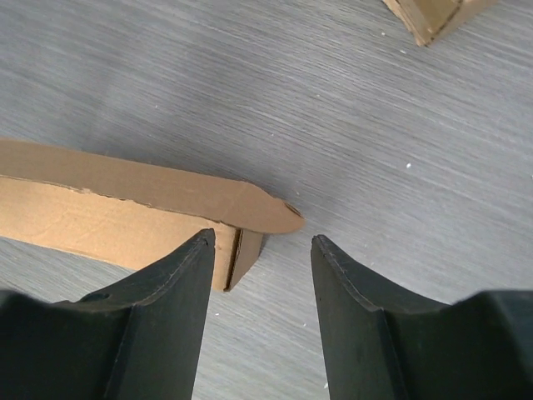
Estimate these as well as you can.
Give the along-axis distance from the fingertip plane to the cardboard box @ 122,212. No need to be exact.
3 cm

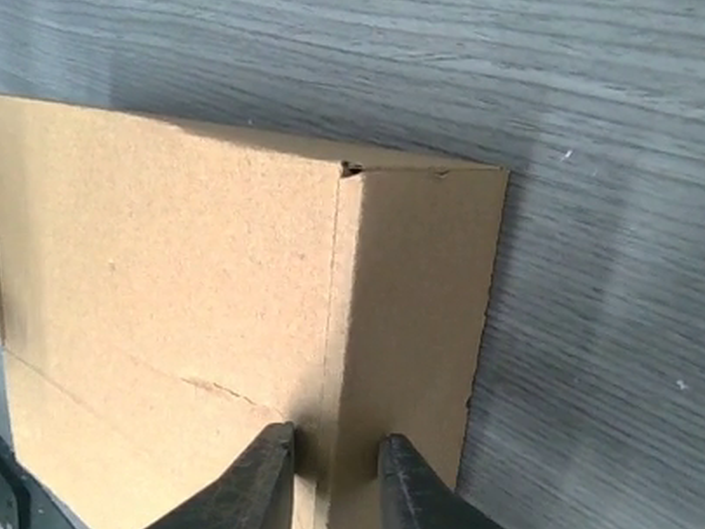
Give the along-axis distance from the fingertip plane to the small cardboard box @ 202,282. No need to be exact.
3 cm

